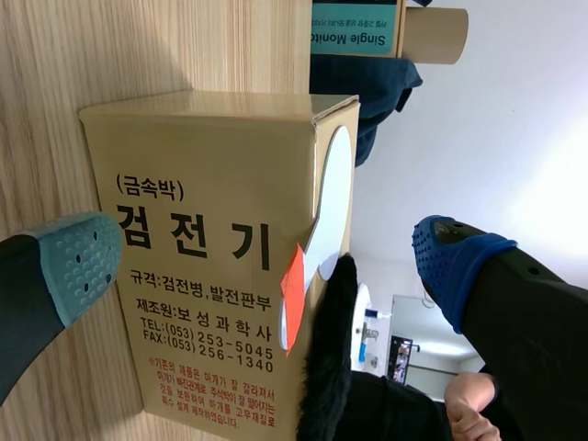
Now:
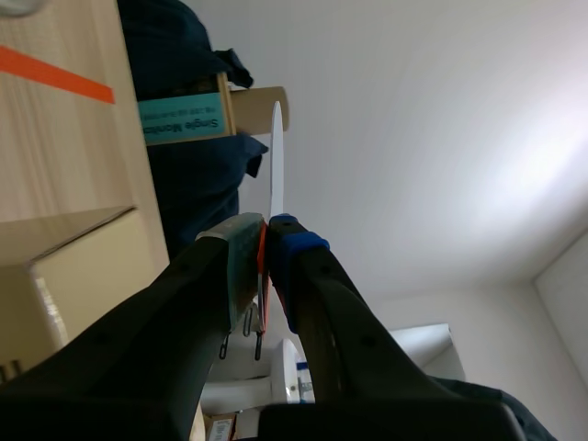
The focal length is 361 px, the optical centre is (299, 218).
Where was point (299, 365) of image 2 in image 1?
[367, 311]
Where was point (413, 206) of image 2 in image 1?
[546, 184]
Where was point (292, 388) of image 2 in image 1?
[357, 330]
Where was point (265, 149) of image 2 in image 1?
[419, 82]
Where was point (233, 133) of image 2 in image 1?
[398, 56]
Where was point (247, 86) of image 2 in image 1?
[424, 4]
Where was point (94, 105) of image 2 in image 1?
out of view
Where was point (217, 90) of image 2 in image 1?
[394, 2]
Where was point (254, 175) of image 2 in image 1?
[399, 110]
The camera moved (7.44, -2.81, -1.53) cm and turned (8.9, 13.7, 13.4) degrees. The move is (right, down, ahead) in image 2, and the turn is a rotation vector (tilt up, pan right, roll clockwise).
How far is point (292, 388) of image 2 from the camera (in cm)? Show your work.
Same point in image 1: (357, 330)
Lens distortion: small
Without the rotation = (357, 330) rotated by (-8.9, -13.7, -13.4) degrees = (304, 385)
Shift in x = 304 − 292 = 12 px
Pixels from centre = 304 − 299 = 5 px
Depth = (focal length × move right − pixels from centre × move ahead) / shift = (361 × 7.44 − 5 × (-1.53)) / 12 = (2685.84 − (-7.65)) / 12 = 2693.49 / 12 = 224.5 cm
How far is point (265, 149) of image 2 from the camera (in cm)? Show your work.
Same point in image 1: (419, 82)
Lens distortion: small
Without the rotation = (419, 82) rotated by (-8.9, -13.7, -13.4) degrees = (301, 134)
Shift in x = 301 − 265 = 36 px
Pixels from centre = 301 − 299 = 2 px
Depth = (focal length × move right − pixels from centre × move ahead) / shift = (361 × 7.44 − 2 × (-1.53)) / 36 = (2685.84 − (-3.06)) / 36 = 2688.9 / 36 = 74.7 cm
